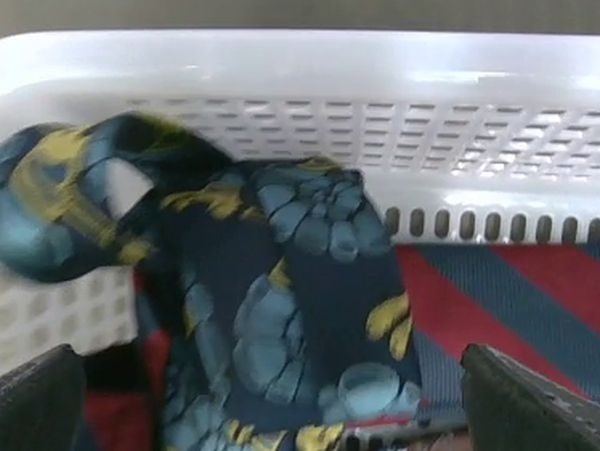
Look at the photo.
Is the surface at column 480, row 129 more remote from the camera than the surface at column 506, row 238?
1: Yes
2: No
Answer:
2
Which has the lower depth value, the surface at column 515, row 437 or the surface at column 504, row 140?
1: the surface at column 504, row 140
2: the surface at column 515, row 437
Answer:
2
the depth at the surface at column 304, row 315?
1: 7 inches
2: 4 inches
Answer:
1
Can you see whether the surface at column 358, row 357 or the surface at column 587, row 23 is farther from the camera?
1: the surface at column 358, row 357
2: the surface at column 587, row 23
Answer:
2
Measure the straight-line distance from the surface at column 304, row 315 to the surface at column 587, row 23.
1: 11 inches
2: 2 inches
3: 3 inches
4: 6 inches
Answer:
4
